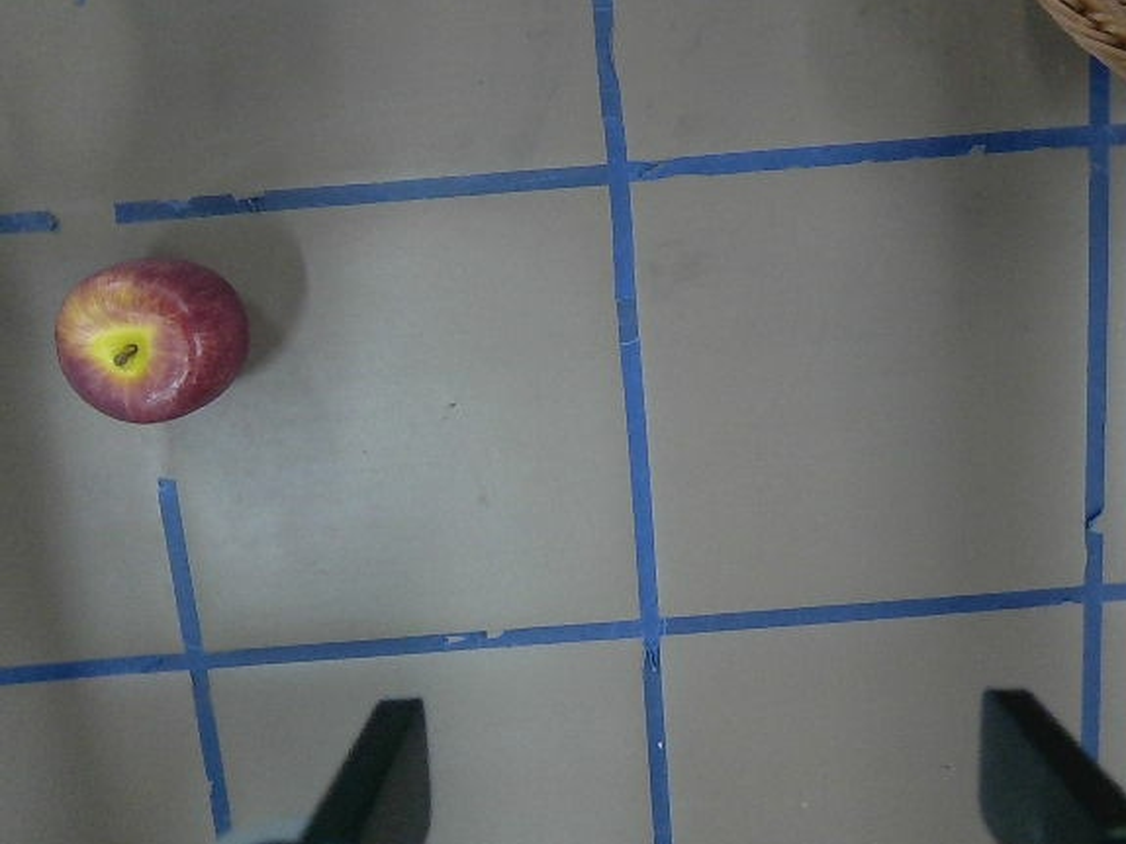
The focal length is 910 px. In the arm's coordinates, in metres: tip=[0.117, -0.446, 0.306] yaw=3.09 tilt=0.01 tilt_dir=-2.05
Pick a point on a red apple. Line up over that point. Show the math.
Red apple: at (149, 329)
Spot straight below the gripper: (654, 437)
Error right in the image ≈ -0.219 m
Error up in the image ≈ 0.063 m
Image right, in the arm's axes = (cos(yaw), sin(yaw)) = (cos(3.09), sin(3.09)) = (-0.999, 0.052)
Image up, in the arm's axes = (-sin(yaw), cos(yaw)) = (-0.052, -0.999)
Move = error right * image right + error up * image up = -0.219 * (-0.999, 0.052) + 0.063 * (-0.052, -0.999) = (0.216, -0.074) m
New position = tip + move = (0.117, -0.446) + (0.216, -0.074) = (0.333, -0.520) m
Distance to move = sqrt(0.216^2 + (-0.074)^2) = 0.228 m
Lined up already (within 0.02 m)? 0.228 >= 0.02, so no
